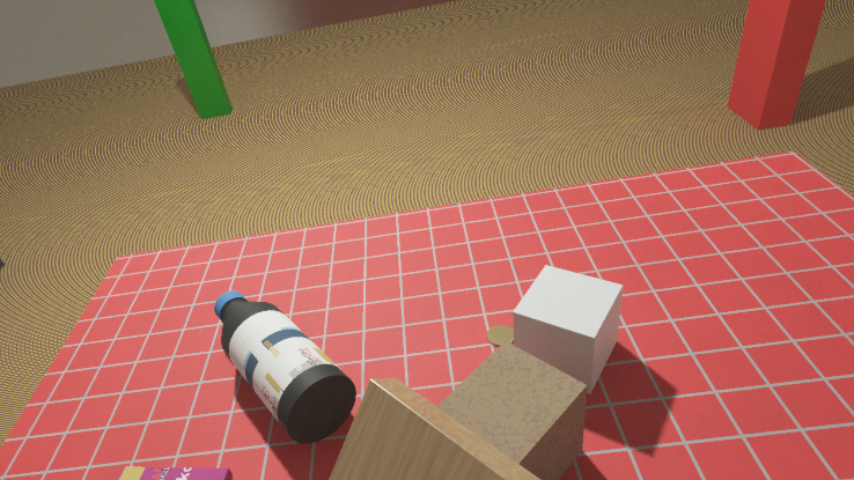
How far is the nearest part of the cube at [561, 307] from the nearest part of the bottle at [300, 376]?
roughly 5 inches
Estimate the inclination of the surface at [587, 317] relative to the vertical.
roughly 90 degrees
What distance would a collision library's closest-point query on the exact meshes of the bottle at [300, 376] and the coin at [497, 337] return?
roughly 5 inches
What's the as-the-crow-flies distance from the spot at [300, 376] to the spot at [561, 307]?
roughly 8 inches
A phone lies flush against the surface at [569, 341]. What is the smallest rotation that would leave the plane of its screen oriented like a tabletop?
roughly 90 degrees
